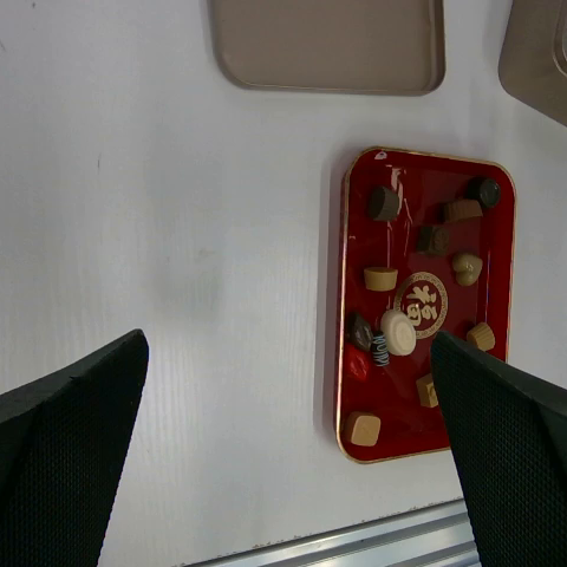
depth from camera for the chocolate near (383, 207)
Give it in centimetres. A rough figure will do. I'd estimate 34 centimeters.
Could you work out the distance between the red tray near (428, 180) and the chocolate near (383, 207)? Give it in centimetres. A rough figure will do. Best guess: 6 centimeters.
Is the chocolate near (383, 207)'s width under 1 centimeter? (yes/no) no
